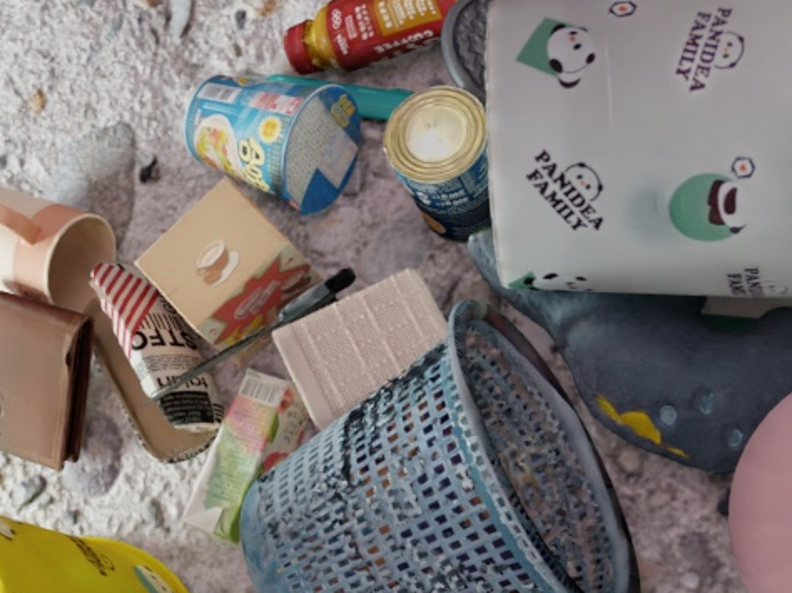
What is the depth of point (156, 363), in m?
1.111
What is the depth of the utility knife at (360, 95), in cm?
120.0
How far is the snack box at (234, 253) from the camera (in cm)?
112.7
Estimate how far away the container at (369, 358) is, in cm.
107.7
